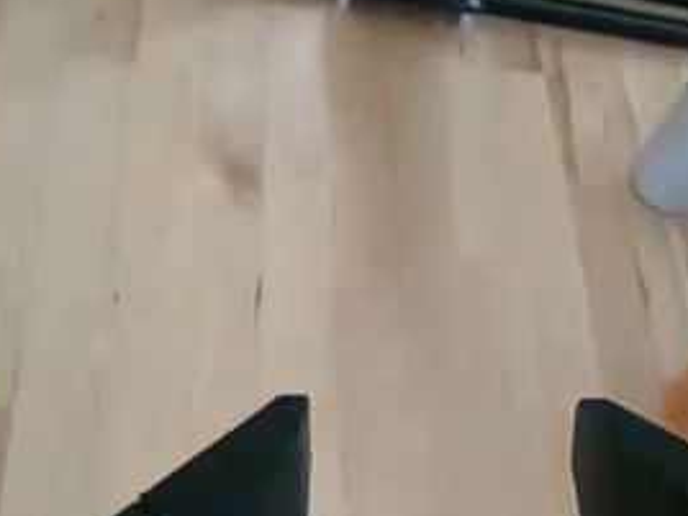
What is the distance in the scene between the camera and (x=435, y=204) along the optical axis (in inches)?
24.05

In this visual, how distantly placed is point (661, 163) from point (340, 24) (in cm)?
27.4

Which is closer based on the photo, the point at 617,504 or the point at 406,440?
the point at 617,504

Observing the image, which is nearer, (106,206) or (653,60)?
(106,206)

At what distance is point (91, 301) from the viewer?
512mm

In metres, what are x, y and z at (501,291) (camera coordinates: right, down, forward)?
(0.112, 0.024, 0.587)

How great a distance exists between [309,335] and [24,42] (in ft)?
0.954

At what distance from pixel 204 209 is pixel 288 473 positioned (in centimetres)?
48.8

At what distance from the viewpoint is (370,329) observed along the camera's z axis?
548 millimetres

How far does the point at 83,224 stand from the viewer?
21.14 inches

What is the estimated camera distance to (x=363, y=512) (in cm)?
48.5

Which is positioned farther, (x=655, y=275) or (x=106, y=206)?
(x=655, y=275)

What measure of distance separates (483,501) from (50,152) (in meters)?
0.358

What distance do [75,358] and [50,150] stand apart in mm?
149

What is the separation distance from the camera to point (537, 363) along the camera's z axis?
564 millimetres

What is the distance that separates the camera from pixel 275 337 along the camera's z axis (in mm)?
529

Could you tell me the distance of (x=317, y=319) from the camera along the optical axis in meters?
0.542

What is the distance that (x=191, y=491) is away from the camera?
7.6 centimetres

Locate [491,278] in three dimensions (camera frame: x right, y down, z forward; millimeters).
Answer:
(105, 15, 590)

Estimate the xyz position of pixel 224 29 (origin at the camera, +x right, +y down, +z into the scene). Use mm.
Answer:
(-90, -173, 646)

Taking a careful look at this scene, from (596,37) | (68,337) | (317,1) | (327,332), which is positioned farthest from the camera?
(596,37)

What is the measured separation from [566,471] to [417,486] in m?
0.103

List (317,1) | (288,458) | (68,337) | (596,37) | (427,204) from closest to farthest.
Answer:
(288,458) → (68,337) → (427,204) → (317,1) → (596,37)
